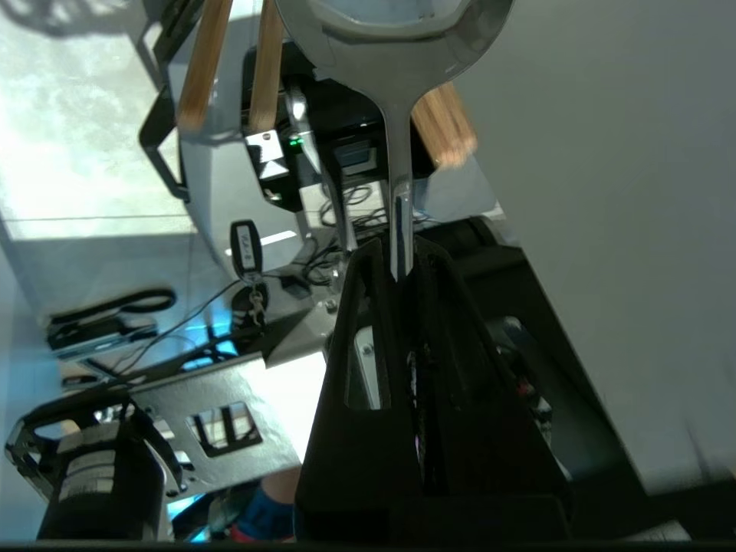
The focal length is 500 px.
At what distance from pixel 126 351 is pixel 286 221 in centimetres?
94.6

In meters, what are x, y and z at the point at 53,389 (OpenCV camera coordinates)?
(-0.865, 0.311, 1.333)

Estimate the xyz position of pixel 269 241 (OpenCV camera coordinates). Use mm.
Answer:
(-168, -59, 844)

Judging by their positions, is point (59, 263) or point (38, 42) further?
point (59, 263)

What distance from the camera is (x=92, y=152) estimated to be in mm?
885

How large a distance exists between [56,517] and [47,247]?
0.859 metres

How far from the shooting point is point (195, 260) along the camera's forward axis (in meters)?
1.222

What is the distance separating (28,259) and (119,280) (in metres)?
0.199

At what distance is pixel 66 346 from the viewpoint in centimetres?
132.7

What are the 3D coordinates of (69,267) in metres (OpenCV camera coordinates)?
(-0.683, -0.020, 1.114)

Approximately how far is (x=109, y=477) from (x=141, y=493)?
1.10 inches

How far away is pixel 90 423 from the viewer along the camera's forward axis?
1.321ft

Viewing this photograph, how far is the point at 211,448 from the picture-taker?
0.439m

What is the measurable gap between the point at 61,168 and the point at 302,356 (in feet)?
2.472

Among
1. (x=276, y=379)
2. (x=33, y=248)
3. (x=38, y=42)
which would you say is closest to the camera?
(x=276, y=379)

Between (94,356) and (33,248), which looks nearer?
(33,248)

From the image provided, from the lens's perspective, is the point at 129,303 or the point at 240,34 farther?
the point at 129,303

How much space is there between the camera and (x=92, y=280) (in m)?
1.178

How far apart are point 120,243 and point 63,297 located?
25.1cm

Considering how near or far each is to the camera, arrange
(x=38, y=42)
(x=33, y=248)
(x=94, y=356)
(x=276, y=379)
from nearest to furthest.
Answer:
1. (x=276, y=379)
2. (x=38, y=42)
3. (x=33, y=248)
4. (x=94, y=356)

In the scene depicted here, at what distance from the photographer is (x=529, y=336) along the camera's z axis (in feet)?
1.290

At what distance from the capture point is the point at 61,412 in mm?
400

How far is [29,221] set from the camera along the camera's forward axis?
0.971m
